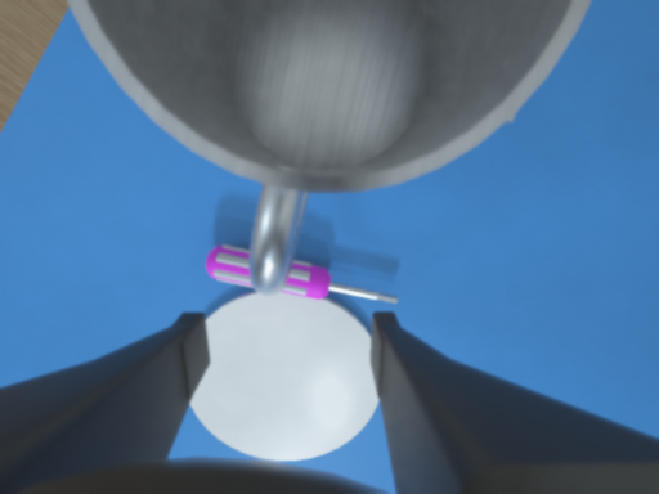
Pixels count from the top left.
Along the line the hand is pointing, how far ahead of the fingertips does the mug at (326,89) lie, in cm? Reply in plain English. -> Counting only the direction the gripper points, the mug at (326,89) is ahead of the jaw tips by 5.9 cm.
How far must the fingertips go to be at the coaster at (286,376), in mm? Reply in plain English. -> The gap from the gripper tips to the coaster at (286,376) is around 80 mm.
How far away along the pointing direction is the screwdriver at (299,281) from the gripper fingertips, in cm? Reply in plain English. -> Moving straight along its axis, the tool tip reaches the level of the screwdriver at (299,281) after 4.5 cm.
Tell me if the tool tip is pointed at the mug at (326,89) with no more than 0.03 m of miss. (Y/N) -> N
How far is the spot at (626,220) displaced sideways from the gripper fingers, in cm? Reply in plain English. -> Centering the tool tip on the spot at (626,220) calls for a sideways translation of 15.4 cm right.
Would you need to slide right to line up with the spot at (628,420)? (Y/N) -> Y
